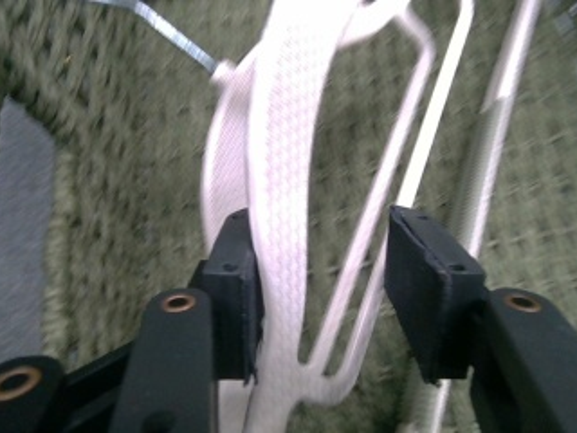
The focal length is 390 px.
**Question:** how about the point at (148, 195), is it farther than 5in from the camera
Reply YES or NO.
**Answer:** YES

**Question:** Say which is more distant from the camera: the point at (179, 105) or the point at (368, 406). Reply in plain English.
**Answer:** Of the point at (179, 105) and the point at (368, 406), the more distant from the viewpoint is the point at (179, 105).

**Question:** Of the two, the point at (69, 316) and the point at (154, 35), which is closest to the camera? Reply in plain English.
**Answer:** Looking at the point at (69, 316) and the point at (154, 35), the camera sits closer to the point at (69, 316).

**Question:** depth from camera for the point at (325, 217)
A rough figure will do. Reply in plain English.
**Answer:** The distance from the camera to the point at (325, 217) is 7in.

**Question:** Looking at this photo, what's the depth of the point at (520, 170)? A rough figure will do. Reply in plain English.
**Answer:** The camera depth at the point at (520, 170) is 8in.

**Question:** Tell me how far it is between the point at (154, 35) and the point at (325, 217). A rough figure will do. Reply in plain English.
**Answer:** distance from the point at (154, 35) to the point at (325, 217) is roughly 6in

